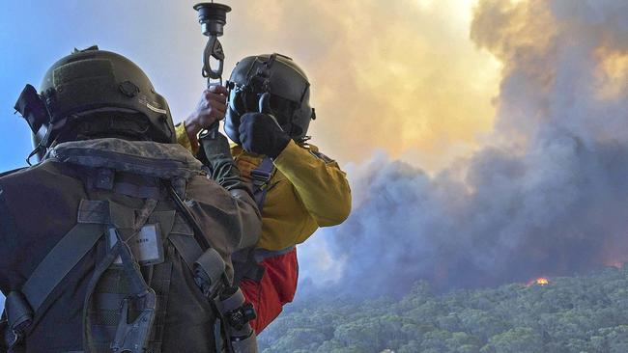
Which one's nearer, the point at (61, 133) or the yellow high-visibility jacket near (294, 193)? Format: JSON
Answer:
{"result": "point at (61, 133)"}
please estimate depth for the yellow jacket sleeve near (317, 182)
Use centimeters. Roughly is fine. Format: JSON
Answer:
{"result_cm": 266}
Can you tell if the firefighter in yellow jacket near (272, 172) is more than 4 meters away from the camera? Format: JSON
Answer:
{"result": false}
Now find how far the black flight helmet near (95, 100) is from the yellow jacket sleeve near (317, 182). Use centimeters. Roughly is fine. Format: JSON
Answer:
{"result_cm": 67}
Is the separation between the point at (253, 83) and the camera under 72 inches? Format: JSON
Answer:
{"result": false}
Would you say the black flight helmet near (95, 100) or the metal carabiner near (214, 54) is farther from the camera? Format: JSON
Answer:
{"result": "metal carabiner"}
